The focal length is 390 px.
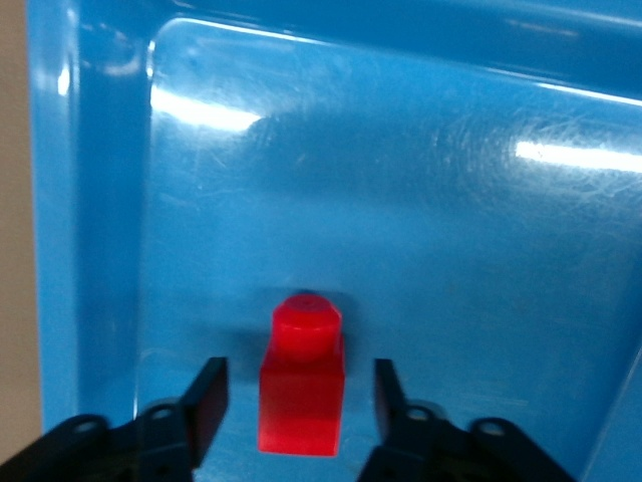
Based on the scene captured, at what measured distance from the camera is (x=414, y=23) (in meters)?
0.12

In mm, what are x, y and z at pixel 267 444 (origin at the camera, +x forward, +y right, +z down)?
(146, -21, 75)

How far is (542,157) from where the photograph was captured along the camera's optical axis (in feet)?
0.48

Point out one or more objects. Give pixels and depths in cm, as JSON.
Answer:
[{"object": "blue tray", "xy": [101, 200], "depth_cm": 13.7}, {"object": "red block", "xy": [300, 386], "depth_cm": 13.9}]

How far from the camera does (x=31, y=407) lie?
0.18 meters

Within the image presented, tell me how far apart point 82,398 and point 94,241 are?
0.07 meters

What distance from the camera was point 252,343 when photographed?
17.1 cm

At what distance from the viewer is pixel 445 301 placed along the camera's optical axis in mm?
164

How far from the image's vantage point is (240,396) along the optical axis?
0.18m

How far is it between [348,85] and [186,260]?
94mm

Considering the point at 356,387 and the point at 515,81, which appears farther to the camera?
the point at 356,387

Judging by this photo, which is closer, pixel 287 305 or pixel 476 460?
pixel 476 460

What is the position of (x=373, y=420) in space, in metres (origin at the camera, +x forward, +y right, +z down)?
(0.181, 0.023, 0.082)

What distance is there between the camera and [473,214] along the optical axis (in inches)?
6.03

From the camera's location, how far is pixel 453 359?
0.562 feet

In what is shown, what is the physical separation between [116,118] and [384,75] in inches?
3.75

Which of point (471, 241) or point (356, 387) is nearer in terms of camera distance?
point (471, 241)

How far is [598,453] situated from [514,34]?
18.8 cm
